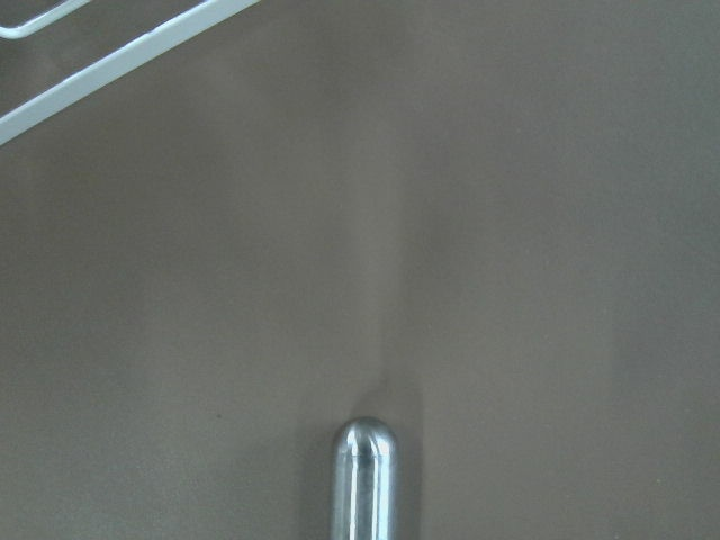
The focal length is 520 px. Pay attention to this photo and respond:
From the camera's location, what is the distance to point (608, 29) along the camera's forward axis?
7.04 inches

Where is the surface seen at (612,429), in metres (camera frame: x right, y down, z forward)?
(0.092, 0.057, 0.192)

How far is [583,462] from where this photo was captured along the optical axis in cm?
19.4

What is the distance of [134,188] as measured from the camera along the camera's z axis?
0.195m

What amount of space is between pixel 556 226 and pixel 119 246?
0.528 ft

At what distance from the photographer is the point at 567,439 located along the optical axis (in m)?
0.193

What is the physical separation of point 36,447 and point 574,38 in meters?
0.254

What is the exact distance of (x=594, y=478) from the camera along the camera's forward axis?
19.4 centimetres

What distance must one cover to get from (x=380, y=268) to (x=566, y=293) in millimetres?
67

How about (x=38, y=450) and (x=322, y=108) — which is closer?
(x=322, y=108)

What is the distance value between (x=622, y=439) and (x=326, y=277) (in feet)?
0.407

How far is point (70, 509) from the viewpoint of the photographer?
8.25 inches

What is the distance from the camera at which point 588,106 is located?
18.2cm

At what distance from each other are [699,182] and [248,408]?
182 millimetres

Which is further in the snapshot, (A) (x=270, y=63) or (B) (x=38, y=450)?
(B) (x=38, y=450)

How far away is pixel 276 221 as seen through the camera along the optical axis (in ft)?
0.632

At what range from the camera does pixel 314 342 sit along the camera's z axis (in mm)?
196

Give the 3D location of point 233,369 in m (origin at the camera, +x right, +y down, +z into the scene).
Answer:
(-0.048, 0.037, 0.199)

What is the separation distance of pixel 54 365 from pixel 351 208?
131 millimetres

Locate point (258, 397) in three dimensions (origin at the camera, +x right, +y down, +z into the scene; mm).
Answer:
(-39, 47, 200)
